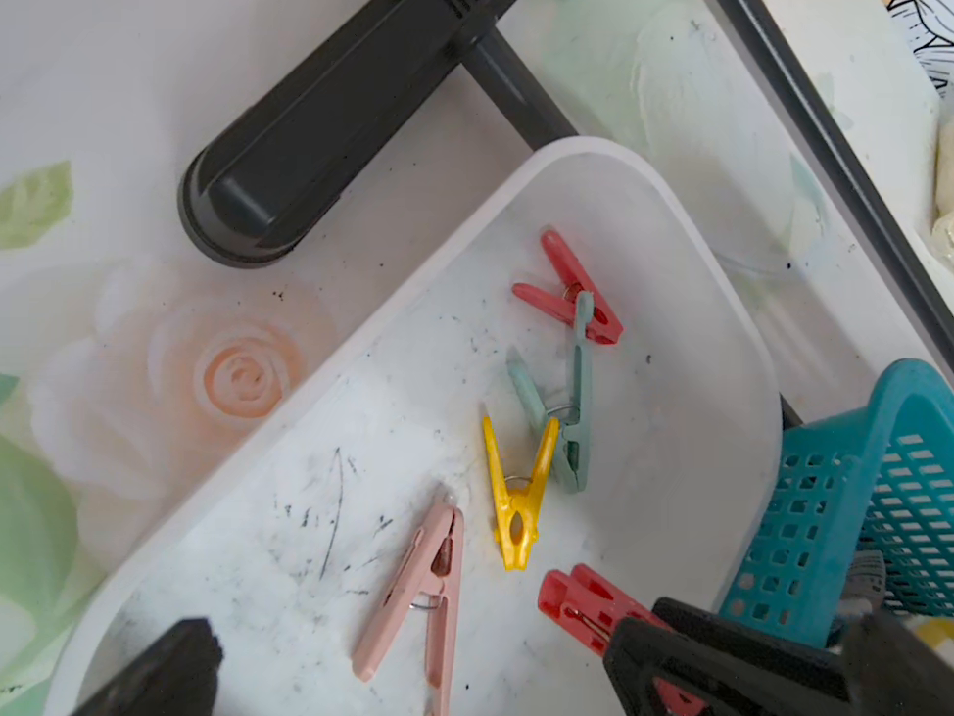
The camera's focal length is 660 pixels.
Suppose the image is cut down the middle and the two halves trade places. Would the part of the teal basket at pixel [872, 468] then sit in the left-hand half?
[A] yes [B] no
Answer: A
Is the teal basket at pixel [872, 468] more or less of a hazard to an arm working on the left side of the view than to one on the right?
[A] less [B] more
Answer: A
